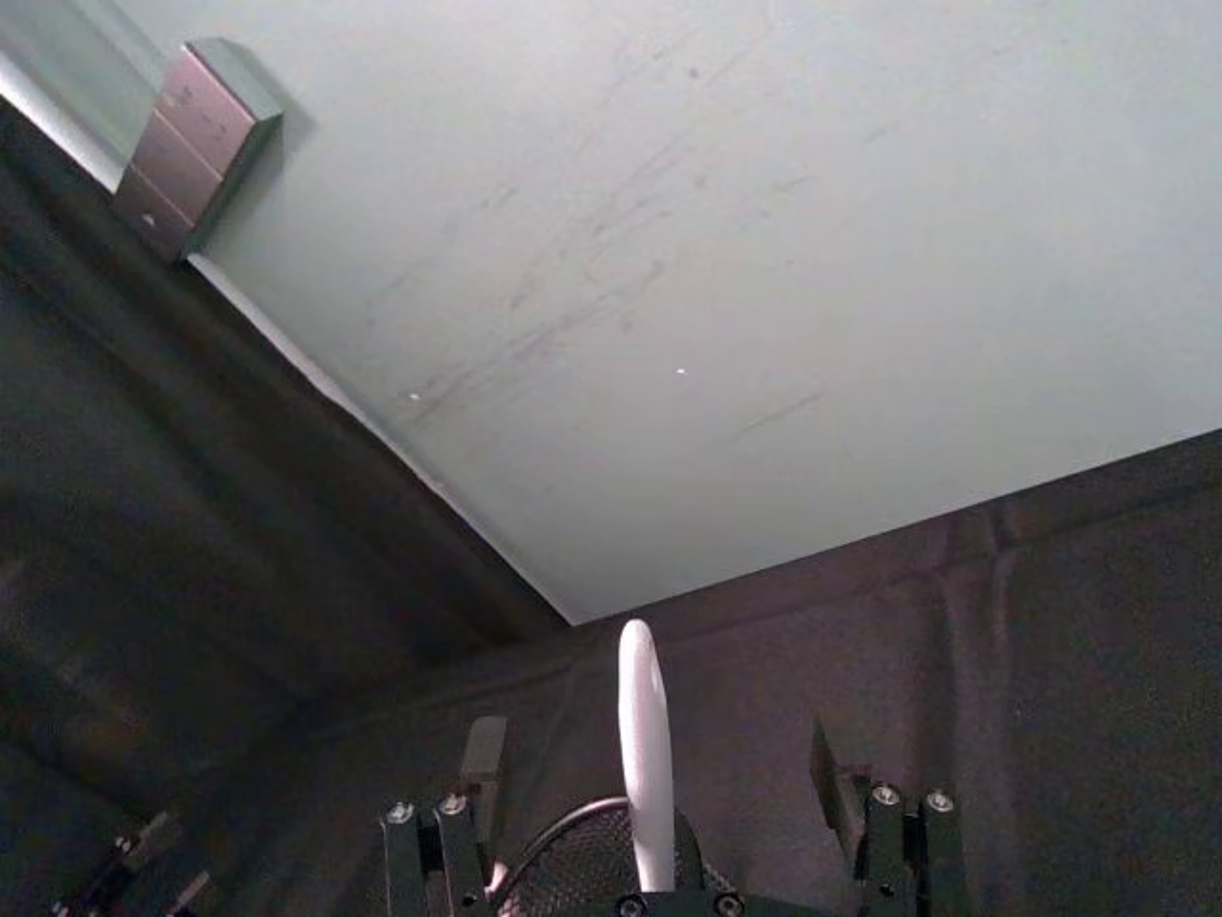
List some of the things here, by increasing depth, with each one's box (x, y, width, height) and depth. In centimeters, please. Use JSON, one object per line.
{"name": "white plastic handle", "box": [619, 619, 57, 273], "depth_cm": 15.4}
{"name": "black mesh strainer", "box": [491, 797, 240, 120], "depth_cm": 25.0}
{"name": "black curtain", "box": [136, 434, 1086, 483], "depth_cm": 29.7}
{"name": "black curtain", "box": [0, 101, 563, 747], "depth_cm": 91.6}

